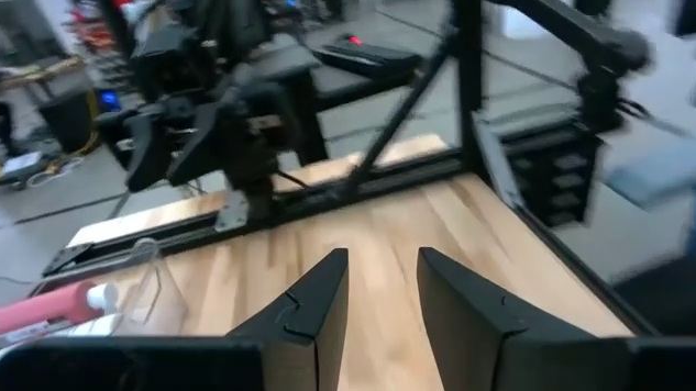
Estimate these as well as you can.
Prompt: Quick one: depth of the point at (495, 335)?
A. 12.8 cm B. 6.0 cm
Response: B.

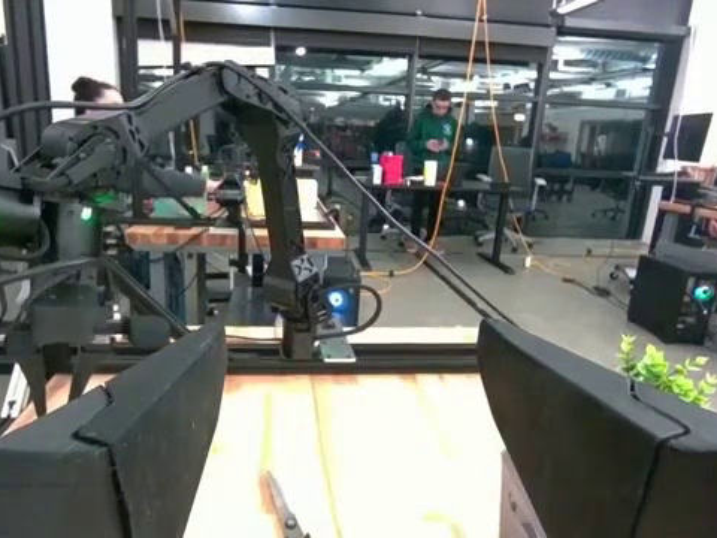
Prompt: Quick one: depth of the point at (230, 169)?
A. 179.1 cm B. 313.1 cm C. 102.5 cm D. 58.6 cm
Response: A.

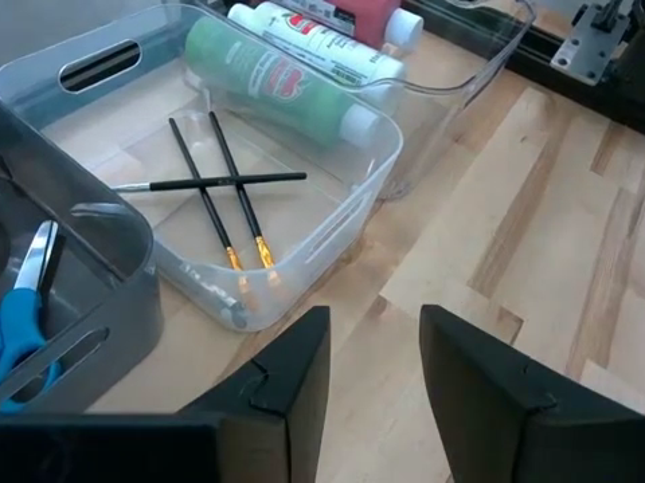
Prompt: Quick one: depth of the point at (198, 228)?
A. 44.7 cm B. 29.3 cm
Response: B.

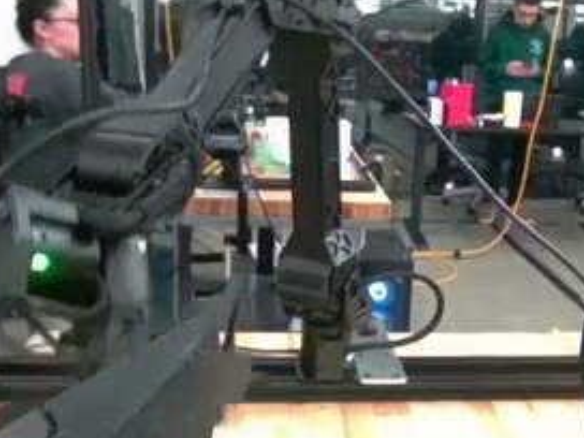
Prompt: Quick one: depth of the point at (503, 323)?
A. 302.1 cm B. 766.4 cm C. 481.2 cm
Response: A.

